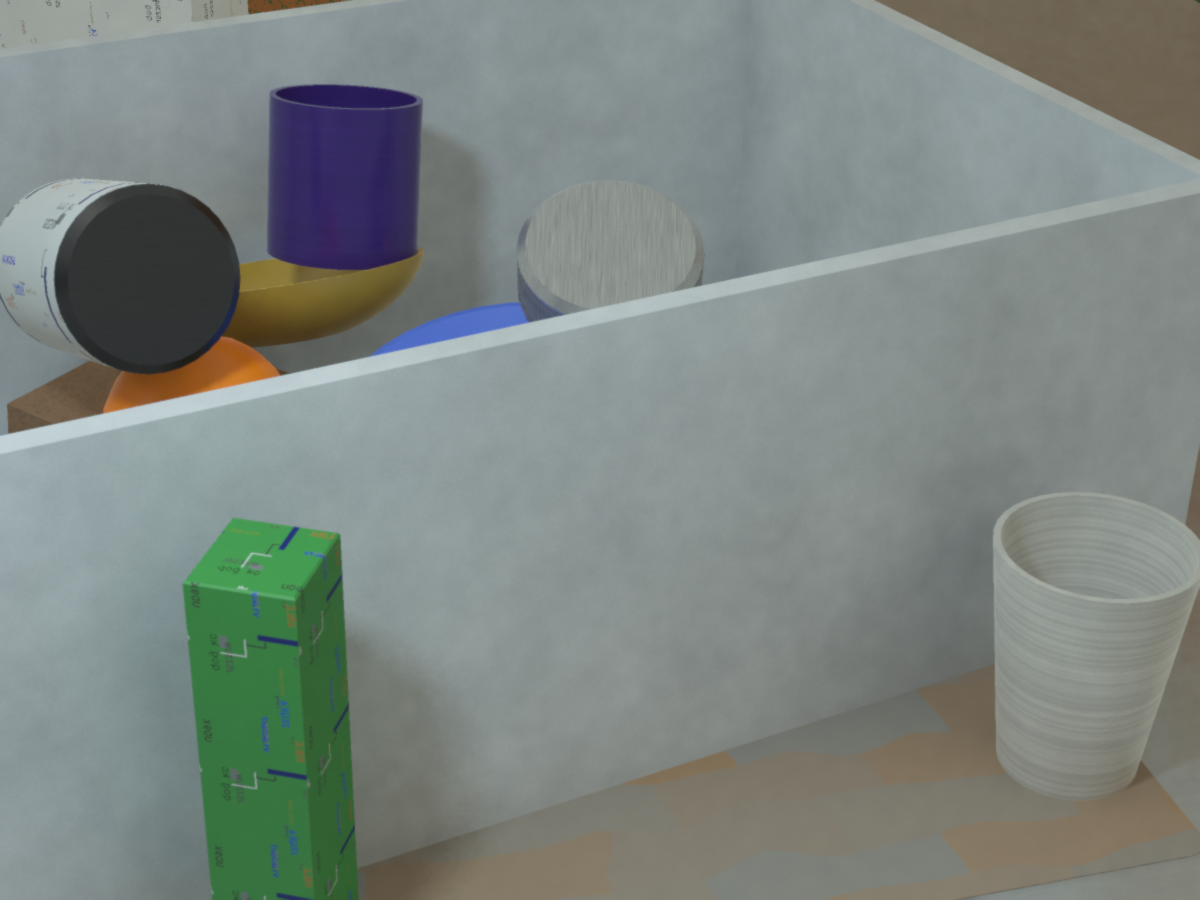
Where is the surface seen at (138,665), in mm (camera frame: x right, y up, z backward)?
(-165, -77, -760)

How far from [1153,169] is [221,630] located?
19.19 inches

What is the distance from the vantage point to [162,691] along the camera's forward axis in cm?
77.0

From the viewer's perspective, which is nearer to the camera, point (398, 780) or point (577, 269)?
point (398, 780)

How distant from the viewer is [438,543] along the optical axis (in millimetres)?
799

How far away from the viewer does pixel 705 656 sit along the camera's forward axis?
893 millimetres

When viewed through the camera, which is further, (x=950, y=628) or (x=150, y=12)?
(x=150, y=12)

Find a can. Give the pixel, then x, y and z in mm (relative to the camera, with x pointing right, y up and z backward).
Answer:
(605,249), at (2, 90, -960)

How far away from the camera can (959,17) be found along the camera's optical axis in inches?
71.84

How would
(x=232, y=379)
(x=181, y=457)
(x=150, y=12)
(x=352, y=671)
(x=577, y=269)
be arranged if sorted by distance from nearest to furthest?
1. (x=181, y=457)
2. (x=352, y=671)
3. (x=232, y=379)
4. (x=577, y=269)
5. (x=150, y=12)

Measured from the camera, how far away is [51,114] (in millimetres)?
1060

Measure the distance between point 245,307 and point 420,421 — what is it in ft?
0.85

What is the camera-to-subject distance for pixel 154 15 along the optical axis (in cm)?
115.2

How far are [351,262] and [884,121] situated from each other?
0.30 m

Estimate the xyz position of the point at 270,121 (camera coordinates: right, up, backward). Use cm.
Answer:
(-16.0, 15.9, -103.1)

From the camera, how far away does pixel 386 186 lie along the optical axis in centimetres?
102.5

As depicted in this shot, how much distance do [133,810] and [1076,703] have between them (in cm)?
37.7

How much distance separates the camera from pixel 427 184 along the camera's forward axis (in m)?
1.18
